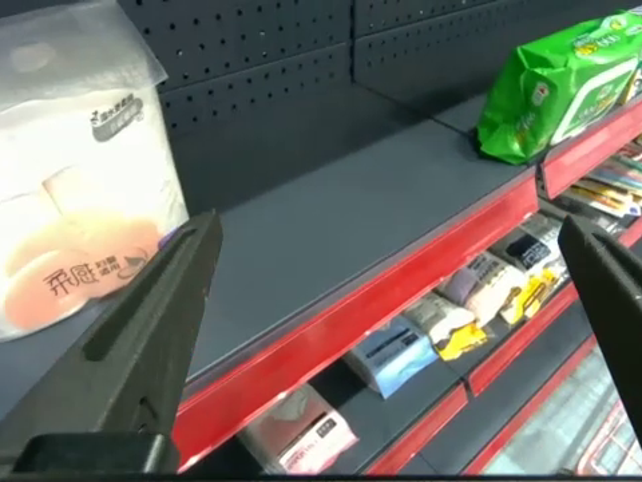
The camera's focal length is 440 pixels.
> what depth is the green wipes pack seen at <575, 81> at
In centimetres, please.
37.7cm.
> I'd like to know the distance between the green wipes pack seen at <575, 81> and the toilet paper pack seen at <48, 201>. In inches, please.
16.6in.
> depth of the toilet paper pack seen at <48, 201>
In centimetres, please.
29.5cm.
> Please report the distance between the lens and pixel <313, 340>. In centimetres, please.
33.4cm.
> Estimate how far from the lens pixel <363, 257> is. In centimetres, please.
36.0cm.
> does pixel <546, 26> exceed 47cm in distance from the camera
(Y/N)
Y.
